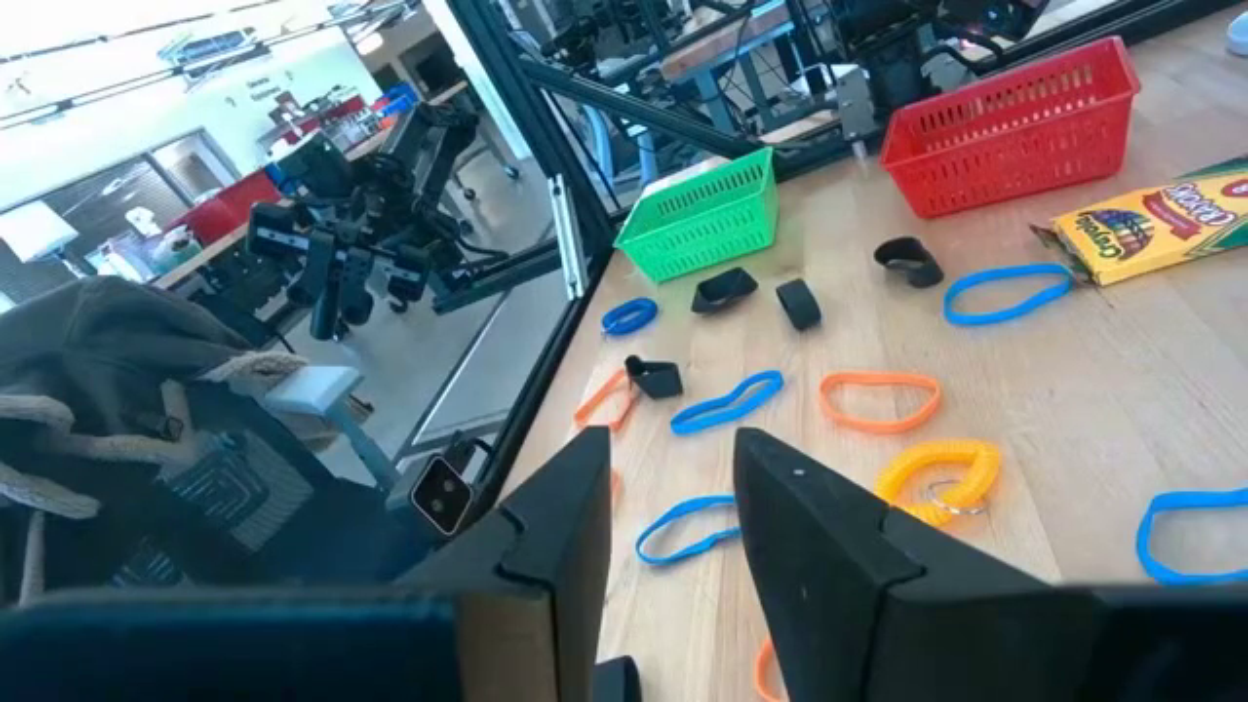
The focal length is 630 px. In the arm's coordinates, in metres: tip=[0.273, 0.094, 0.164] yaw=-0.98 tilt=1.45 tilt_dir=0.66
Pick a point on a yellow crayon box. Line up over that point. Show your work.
Yellow crayon box: at (1163, 225)
Where the gripper would land: below the image
Error right in the image ≈ 0.233 m
Error up in the image ≈ 0.246 m
Image right, in the arm's axes = (cos(yaw), sin(yaw)) = (cos(-0.98), sin(-0.98)) = (0.557, -0.830)
Image up, in the arm's axes = (-sin(yaw), cos(yaw)) = (0.830, 0.557)
Move = error right × image right + error up × image up = 0.233 × (0.557, -0.830) + 0.246 × (0.830, 0.557) = (0.334, -0.056) m
Target = tip + move = (0.273, 0.094) + (0.334, -0.056) = (0.607, 0.038) m
Distance to move = √(0.334² + (-0.056)²) = 0.339 m
Lined up before moving (within 0.02 m)? 0.339 ≥ 0.02, so no
